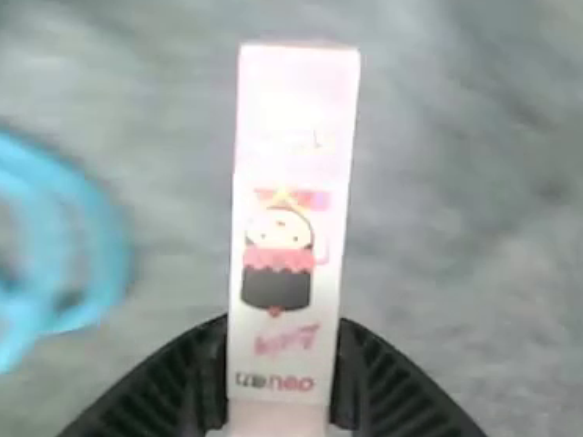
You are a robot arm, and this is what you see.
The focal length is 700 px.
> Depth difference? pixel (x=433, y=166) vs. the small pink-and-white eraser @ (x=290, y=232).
7.6 centimeters
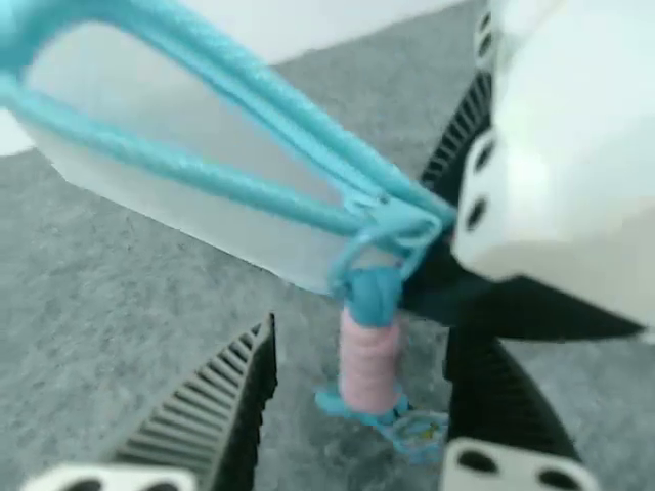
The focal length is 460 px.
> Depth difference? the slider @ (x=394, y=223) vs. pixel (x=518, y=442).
2.6 centimeters
